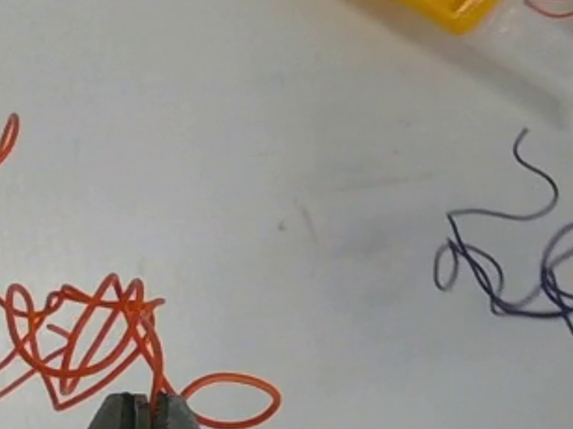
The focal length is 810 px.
1. Would the surface at x=224, y=366 be farther from the viewpoint than the surface at x=503, y=273? (yes/no)
no
2. Can you tell me which is farther away, the surface at x=101, y=45 or the surface at x=318, y=34?
surface at x=318, y=34
3. What's the distance to the surface at x=314, y=426 from the camera position, in centimeters? Roughly is fine. Digits only.
40
4. Distance between the surface at x=282, y=90 and the surface at x=101, y=45 please
(Unit: centimeters) Roughly is fine. Digits only.
9
5. How far apart, point to point, are the surface at x=503, y=273 and the surface at x=318, y=34, in centimeters? Roughly is fine. Digits only.
17
6. Now find how far the surface at x=314, y=426 is from the surface at x=340, y=316. (Unit: centimeters) Roughly is fine. Digits only.
6
7. From this vantage point, how far off is the surface at x=282, y=90, in centimeters? Roughly is fine. Digits only.
41
